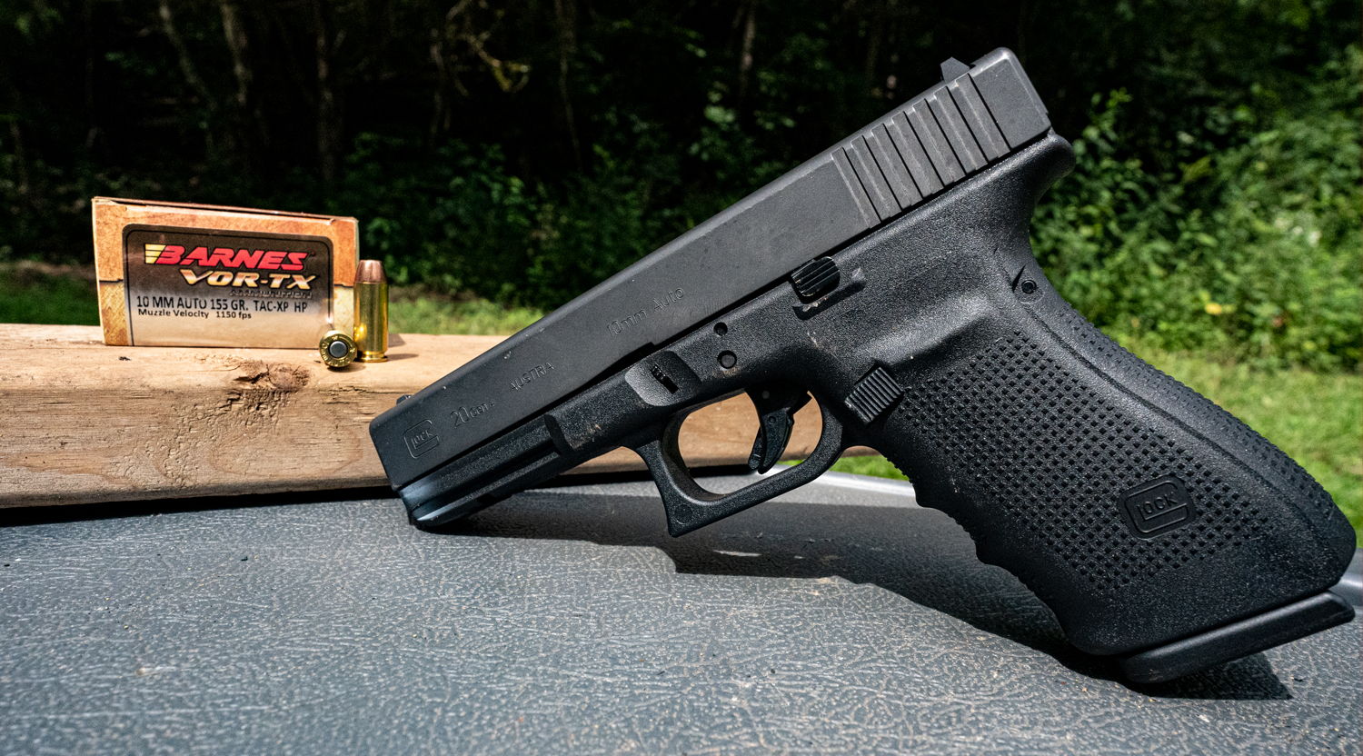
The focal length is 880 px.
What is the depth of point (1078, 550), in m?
0.19
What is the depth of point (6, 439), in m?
0.24
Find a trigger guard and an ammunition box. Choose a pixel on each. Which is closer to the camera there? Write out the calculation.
Trigger guard: at (724, 505), depth ≈ 21.7 cm
Ammunition box: at (223, 274), depth ≈ 27.5 cm
Depths: 21.7 < 27.5
Closer to the camera: trigger guard
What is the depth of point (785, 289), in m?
0.21
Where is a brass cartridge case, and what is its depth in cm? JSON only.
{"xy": [371, 311], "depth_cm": 28.4}
